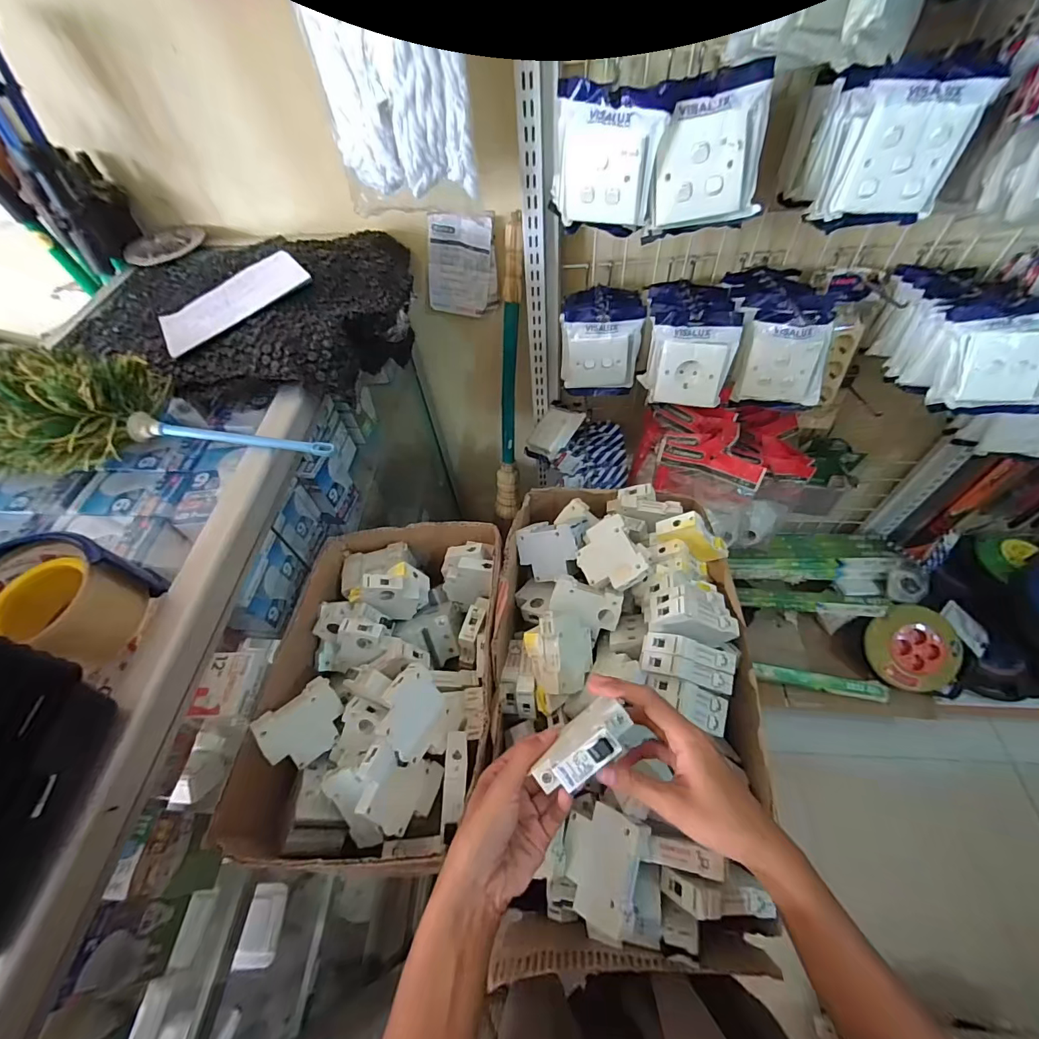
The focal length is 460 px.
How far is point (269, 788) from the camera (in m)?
0.435
